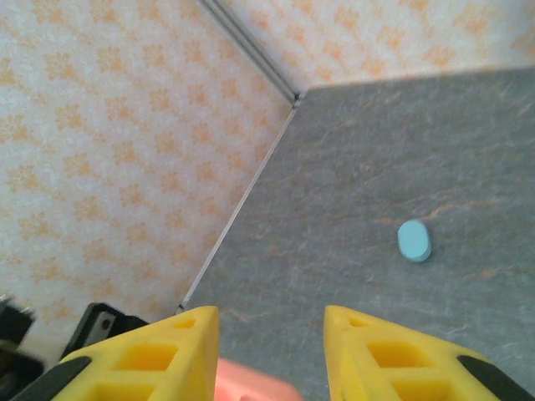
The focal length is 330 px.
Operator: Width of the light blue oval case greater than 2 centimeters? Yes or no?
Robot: yes
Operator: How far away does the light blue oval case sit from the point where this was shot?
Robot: 47.4 centimeters
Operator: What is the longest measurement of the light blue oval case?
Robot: 6.2 centimeters
